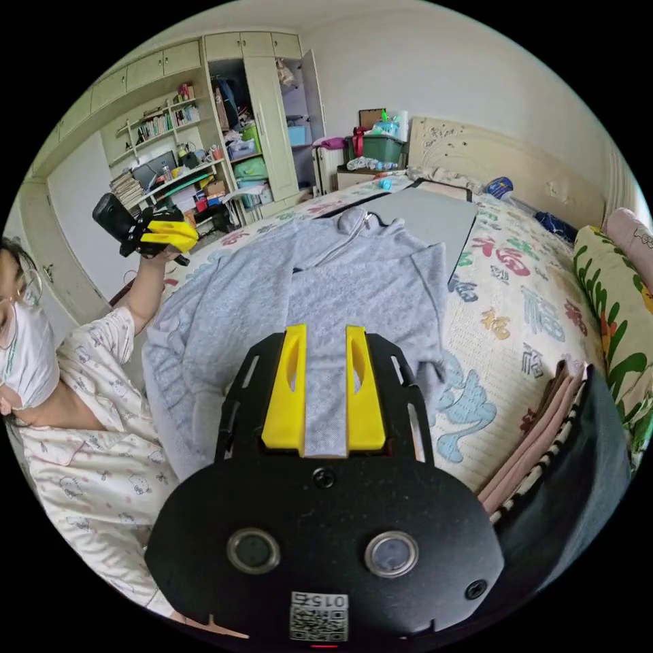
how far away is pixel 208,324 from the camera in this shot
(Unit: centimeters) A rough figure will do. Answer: 37 cm
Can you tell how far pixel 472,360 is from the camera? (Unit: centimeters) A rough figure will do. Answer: 29 cm
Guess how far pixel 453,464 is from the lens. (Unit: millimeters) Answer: 199 mm
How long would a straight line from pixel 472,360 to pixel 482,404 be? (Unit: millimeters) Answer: 85 mm
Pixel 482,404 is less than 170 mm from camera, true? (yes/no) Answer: No
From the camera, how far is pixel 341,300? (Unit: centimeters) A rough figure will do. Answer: 39 cm
